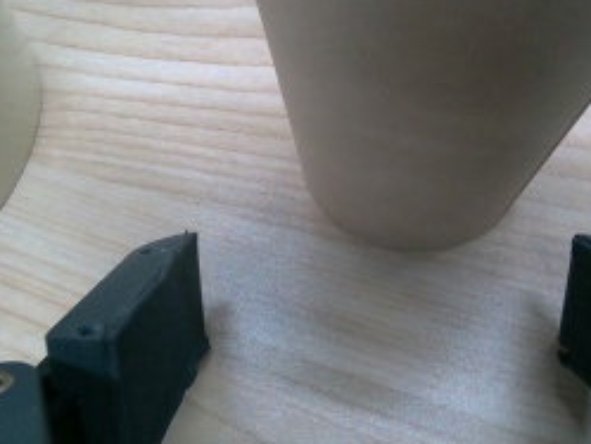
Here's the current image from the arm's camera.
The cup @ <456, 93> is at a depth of 5.6 centimetres.
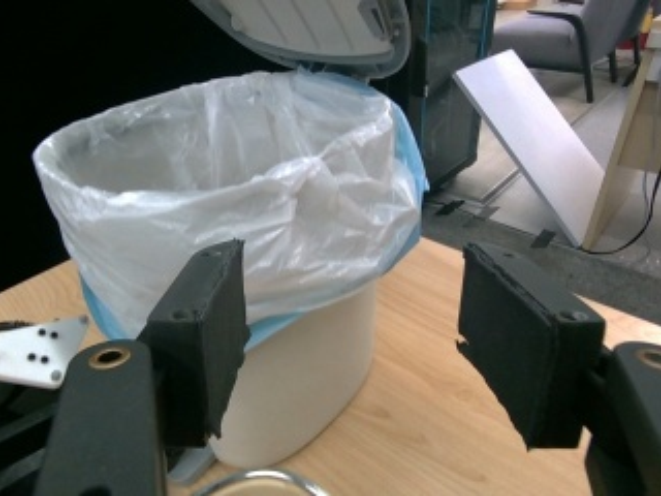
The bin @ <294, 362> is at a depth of 29.4 centimetres.
